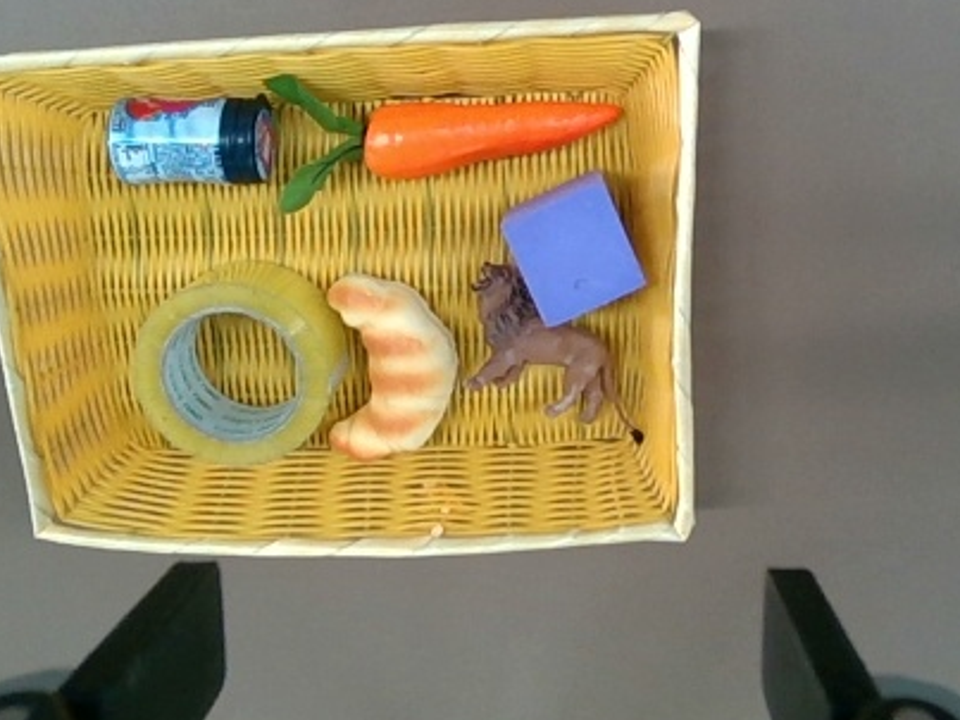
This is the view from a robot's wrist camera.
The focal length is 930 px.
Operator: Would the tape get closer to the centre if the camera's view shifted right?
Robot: no
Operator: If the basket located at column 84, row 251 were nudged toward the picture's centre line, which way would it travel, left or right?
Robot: right
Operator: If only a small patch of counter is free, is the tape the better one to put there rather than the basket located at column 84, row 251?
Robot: yes
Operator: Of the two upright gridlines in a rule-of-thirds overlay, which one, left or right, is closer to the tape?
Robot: left
